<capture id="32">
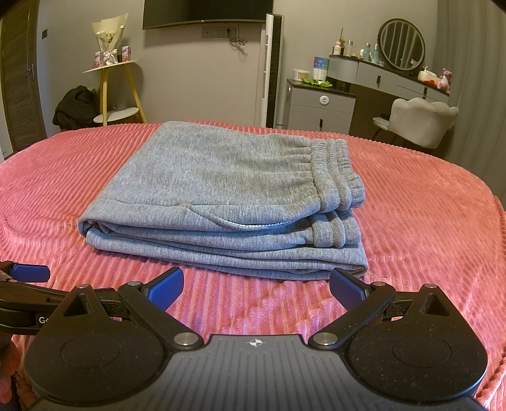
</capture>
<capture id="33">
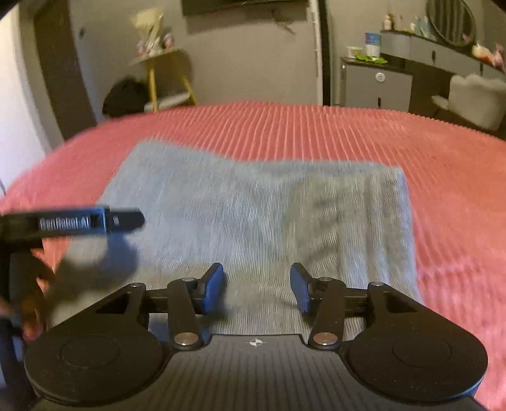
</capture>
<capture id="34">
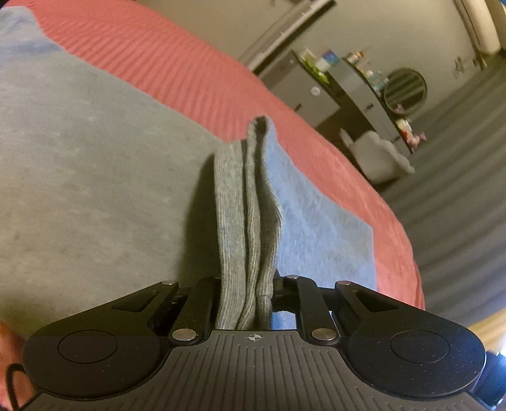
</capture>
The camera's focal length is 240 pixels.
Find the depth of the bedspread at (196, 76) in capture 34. 11.7 inches.
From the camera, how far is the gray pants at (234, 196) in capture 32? 10.3 inches.
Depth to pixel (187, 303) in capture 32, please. 8.5 inches.
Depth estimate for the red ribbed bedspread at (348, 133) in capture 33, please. 14.8 inches.
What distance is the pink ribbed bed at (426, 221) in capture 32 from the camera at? 12.6 inches.
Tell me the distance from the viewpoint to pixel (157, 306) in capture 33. 3.5 inches.
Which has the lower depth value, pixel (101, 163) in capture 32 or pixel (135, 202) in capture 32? Pixel (135, 202) in capture 32.
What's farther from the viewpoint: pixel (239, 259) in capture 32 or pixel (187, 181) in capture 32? Pixel (187, 181) in capture 32.
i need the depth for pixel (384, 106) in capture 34 51.4 inches.
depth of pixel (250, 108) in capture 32 68.6 inches.
